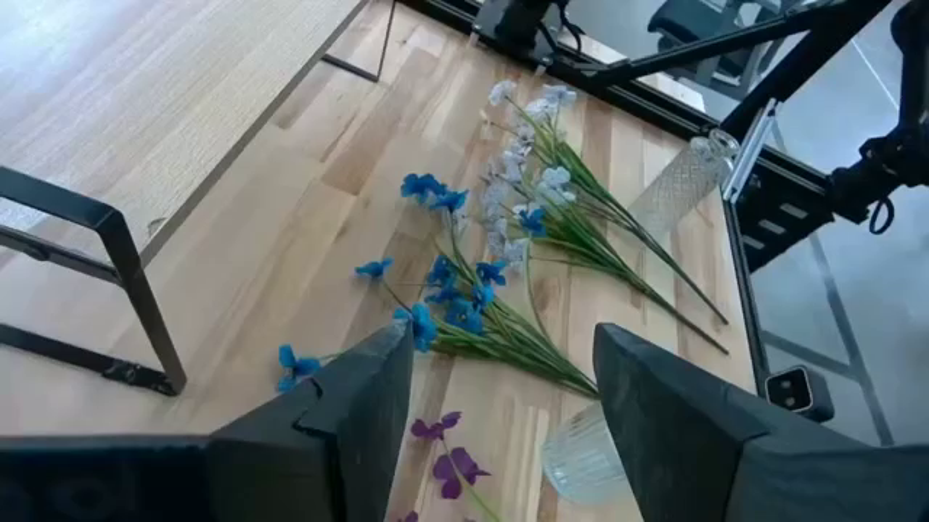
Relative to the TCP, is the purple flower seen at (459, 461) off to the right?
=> no
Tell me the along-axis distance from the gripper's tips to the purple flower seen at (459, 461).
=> Approximately 15.9 centimeters.
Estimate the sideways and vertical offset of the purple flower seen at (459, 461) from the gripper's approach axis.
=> Left: 1.6 centimeters / down: 18.1 centimeters.
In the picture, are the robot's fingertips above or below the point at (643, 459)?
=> Above.
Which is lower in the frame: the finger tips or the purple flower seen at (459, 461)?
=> The purple flower seen at (459, 461).
